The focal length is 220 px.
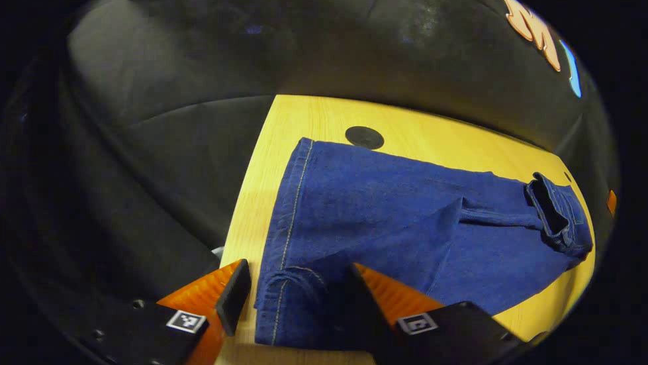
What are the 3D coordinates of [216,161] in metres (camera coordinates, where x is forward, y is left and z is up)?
(0.431, 0.242, 0.056)

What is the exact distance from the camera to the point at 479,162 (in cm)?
28.1

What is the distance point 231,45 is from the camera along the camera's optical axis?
23.3 cm

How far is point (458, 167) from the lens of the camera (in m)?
0.26

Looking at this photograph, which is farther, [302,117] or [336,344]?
[302,117]

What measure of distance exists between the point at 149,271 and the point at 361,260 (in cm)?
51.4

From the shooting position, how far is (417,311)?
77mm

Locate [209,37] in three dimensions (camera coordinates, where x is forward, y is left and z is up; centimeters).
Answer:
(21.1, 16.3, 25.2)

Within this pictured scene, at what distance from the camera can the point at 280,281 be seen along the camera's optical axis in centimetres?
13.0

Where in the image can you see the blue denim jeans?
(409, 228)

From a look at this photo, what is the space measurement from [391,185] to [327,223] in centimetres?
8.5

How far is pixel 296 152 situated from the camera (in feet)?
0.76

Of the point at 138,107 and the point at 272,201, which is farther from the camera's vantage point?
the point at 138,107

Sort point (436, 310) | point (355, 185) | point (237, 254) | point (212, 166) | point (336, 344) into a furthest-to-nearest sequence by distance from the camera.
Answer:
point (212, 166)
point (355, 185)
point (237, 254)
point (336, 344)
point (436, 310)

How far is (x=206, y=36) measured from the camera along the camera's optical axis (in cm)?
20.8

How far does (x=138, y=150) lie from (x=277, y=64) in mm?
380

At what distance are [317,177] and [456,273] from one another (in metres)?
0.17

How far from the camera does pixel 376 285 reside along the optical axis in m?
0.11
